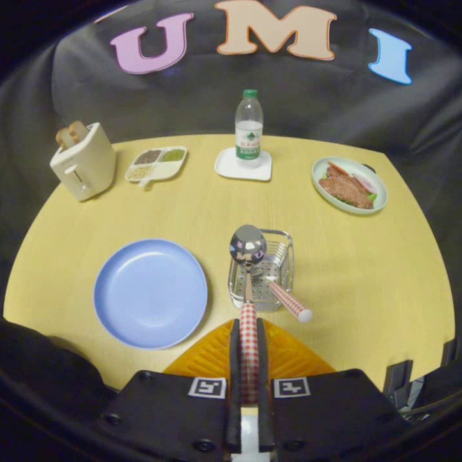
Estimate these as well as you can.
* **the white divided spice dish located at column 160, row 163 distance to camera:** 19.0 inches
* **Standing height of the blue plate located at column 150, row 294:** 0.7 inches
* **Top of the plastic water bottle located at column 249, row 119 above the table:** 8.5 inches
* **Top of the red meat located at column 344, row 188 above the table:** 1.4 inches
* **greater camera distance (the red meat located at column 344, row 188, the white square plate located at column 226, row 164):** The white square plate
